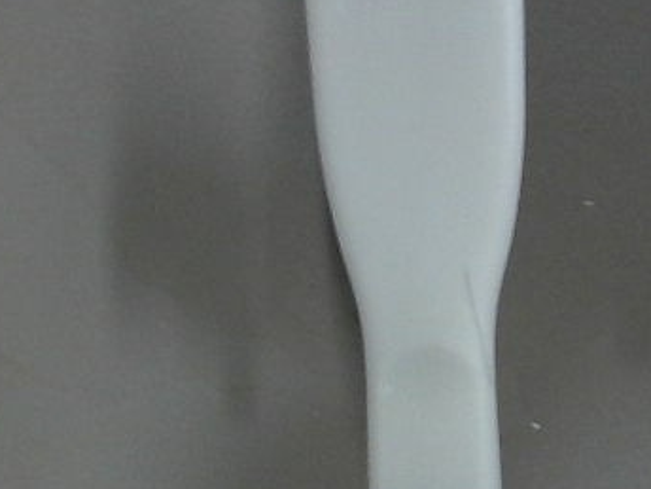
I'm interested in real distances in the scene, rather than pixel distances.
Euclidean distance point (127,362) to point (52,340)	20 mm
depth reading for point (52,340)	224 mm
point (139,78) depth from viewpoint	210 mm
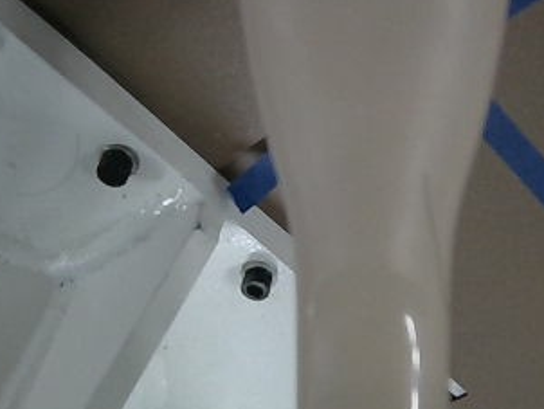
Euclidean distance point (537,20) to point (498,386)	155 mm
depth reading for point (260,301)	287 mm
point (386,395) depth from viewpoint	137 mm
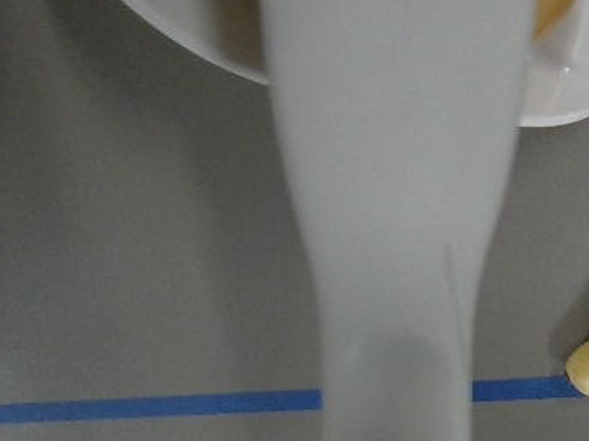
Euclidean distance point (185,259) to point (377,214)	181 mm
depth reading for point (355,349)	123 mm
point (185,259) depth from viewpoint	293 mm
